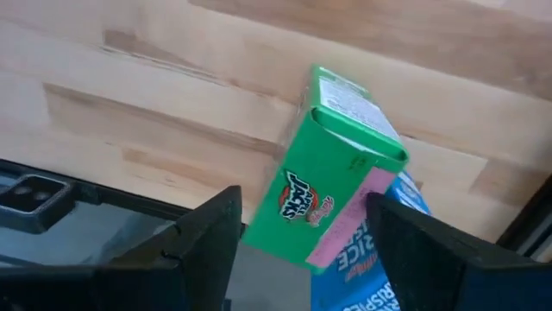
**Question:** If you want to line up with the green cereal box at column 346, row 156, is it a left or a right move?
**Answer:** right

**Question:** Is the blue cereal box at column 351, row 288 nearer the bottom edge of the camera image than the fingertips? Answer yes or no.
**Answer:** yes

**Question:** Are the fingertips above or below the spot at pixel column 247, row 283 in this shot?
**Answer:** above

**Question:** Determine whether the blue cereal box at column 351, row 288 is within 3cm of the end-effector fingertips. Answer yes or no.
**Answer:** no

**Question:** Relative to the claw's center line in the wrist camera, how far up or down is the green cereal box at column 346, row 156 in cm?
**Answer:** 1.9cm up

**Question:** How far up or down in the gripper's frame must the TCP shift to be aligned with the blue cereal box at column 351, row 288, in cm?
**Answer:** 5.7cm down

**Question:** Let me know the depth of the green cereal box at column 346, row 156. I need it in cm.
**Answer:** 10.3cm

